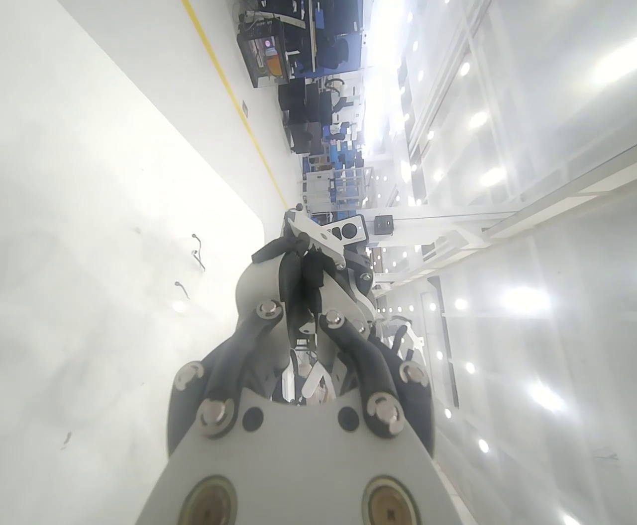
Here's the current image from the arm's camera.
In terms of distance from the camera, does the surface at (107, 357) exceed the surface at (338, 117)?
No

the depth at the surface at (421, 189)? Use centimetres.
733.9

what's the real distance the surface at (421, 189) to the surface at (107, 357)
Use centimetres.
853.9

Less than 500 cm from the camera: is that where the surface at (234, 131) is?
Yes

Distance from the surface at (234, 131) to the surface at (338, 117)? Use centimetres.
292.3

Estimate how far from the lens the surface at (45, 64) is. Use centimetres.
19.2

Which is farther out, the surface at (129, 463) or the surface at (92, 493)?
surface at (129, 463)

